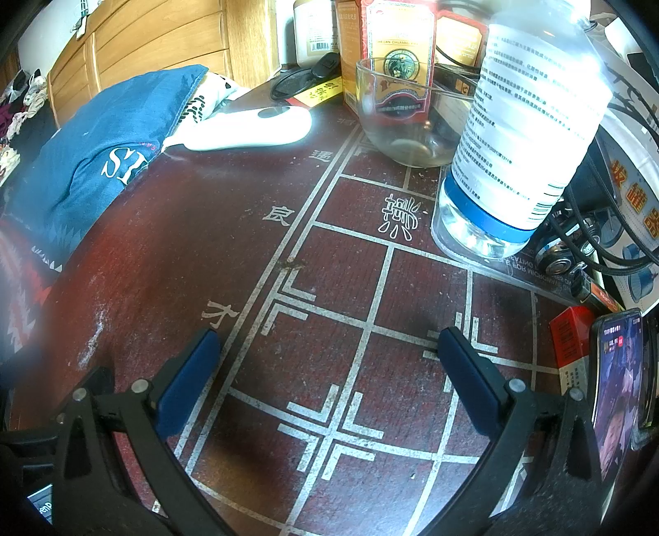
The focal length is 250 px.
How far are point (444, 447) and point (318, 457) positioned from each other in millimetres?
55

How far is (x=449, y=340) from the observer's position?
0.311 ft

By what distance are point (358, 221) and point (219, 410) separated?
0.426 feet

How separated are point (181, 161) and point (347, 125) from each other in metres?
0.171

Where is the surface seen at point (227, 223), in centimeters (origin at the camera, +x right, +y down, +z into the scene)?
(-6.4, -2.6, 15.5)

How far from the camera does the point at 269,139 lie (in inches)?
7.50

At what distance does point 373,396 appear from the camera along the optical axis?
9.8 centimetres

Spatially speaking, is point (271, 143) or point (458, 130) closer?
point (458, 130)

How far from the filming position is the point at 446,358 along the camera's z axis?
96 mm

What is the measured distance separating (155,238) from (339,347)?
0.471 ft

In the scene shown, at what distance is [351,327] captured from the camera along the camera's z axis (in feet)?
0.382

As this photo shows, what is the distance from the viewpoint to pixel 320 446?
0.084 metres

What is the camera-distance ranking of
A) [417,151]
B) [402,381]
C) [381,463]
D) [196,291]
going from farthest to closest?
[417,151]
[196,291]
[402,381]
[381,463]

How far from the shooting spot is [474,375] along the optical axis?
0.072 metres

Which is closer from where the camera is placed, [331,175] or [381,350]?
[381,350]

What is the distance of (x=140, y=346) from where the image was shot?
0.352ft

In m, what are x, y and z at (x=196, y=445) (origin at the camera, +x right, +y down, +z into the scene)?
(-0.058, 0.082, 0.080)
